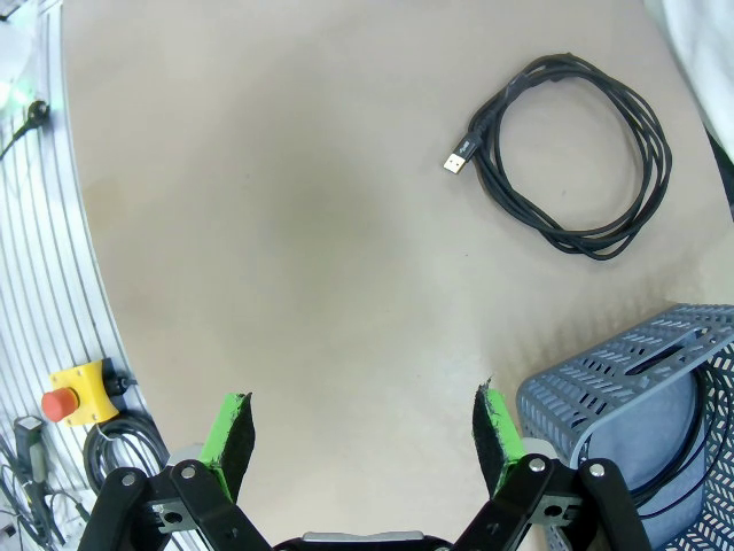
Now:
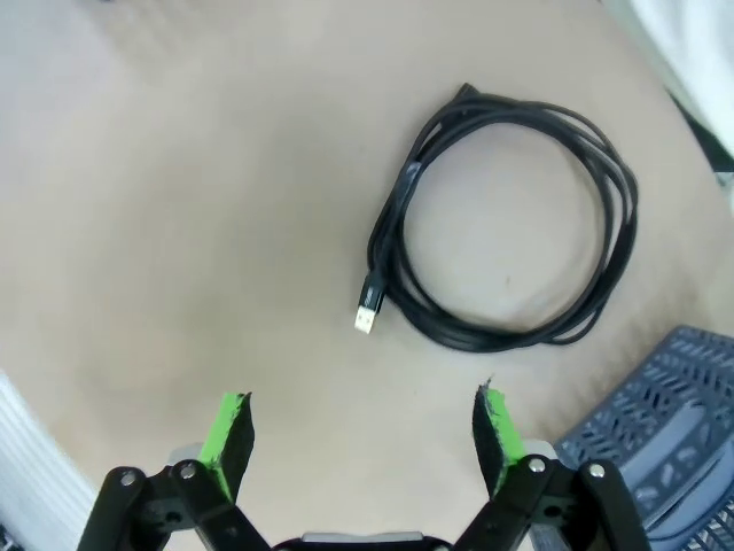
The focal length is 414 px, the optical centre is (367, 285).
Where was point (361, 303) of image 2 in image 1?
[455, 152]
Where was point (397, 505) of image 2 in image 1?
[407, 371]
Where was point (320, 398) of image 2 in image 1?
[384, 228]
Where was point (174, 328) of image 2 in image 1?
[282, 127]
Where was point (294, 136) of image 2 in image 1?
[441, 34]
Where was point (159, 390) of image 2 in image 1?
[236, 176]
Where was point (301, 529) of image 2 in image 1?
[299, 370]
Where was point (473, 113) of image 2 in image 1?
[570, 66]
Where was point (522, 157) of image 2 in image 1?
[592, 115]
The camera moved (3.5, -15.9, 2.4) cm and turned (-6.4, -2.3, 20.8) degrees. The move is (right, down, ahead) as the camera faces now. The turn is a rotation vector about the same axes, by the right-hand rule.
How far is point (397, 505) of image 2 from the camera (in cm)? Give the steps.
Same point in image 1: (407, 371)
Lens distortion: too large to triangulate
Depth ≈ 29.3 cm
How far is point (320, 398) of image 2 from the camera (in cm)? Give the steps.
Same point in image 1: (384, 228)
Lens distortion: small
Corrected for the turn = (384, 228) rotated by (6.4, 2.3, -20.8) degrees = (371, 175)
Parallax in y = 175 − 398 = -223 px
Pixels from centre = 175 − 285 = -110 px
Depth = (focal length × move down − pixels from centre × move ahead) / parallax = (414 × (-15.9) − (-110) × 2.4) / (-223) = (-6582.6 − (-264)) / (-223) = -6318.6 / (-223) = 28.3 cm
